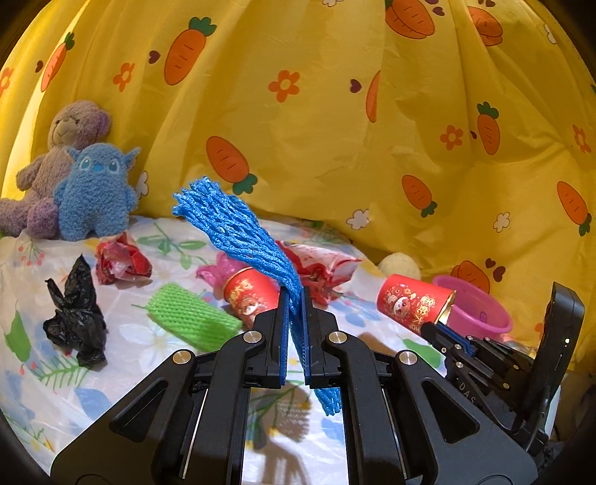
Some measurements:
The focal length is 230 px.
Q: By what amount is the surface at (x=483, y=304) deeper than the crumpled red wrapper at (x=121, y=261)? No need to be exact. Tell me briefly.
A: The surface at (x=483, y=304) is 17 cm farther back.
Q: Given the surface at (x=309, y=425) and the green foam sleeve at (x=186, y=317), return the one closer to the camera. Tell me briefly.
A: The surface at (x=309, y=425) is closest.
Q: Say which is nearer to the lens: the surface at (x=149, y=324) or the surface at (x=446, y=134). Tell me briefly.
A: That's the surface at (x=149, y=324).
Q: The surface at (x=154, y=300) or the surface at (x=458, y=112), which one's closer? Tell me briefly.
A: That would be the surface at (x=154, y=300).
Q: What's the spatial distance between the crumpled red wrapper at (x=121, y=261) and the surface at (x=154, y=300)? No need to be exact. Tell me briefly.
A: Close to 8 cm.
